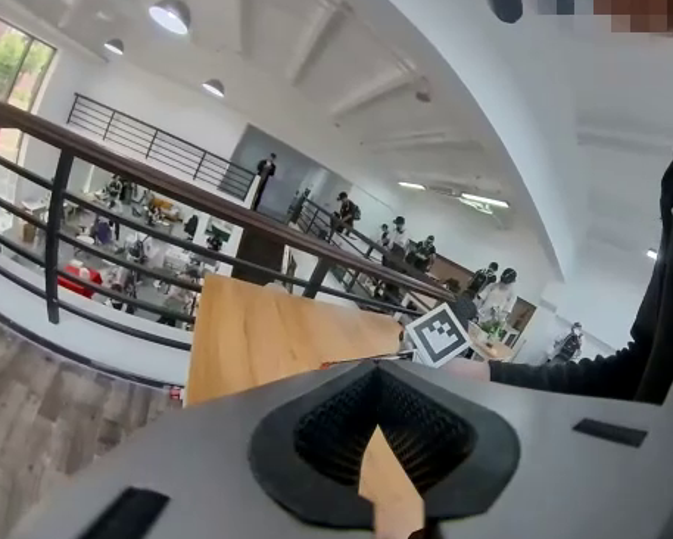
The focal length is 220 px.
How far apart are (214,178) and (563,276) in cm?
679.7

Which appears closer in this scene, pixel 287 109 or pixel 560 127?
pixel 560 127

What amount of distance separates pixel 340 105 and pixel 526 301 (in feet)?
17.733

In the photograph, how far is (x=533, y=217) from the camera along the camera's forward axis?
4.818ft

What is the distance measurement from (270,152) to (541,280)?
20.698ft

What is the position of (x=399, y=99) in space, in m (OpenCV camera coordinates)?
(0.915, -2.698, 2.872)

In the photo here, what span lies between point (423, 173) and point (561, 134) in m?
3.867

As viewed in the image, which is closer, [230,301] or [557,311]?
[230,301]

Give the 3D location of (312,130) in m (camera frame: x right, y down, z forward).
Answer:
(-0.655, -3.294, 4.818)

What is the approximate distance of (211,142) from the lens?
13.834 feet

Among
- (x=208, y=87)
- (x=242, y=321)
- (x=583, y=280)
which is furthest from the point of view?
(x=208, y=87)

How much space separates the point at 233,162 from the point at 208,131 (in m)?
0.873

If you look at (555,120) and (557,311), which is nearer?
(555,120)

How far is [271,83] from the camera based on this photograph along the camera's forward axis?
3964 mm

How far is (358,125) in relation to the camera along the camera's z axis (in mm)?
4524

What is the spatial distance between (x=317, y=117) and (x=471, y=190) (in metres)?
3.925

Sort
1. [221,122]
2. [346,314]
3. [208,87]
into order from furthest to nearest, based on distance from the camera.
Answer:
[221,122], [208,87], [346,314]

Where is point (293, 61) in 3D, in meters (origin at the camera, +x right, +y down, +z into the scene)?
(-0.947, -3.773, 3.178)

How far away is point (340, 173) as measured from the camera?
5517 millimetres

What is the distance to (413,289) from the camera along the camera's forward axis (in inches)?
49.11

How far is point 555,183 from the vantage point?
1.330m

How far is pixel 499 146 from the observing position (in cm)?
97.0

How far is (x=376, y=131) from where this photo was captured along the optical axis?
14.368 feet
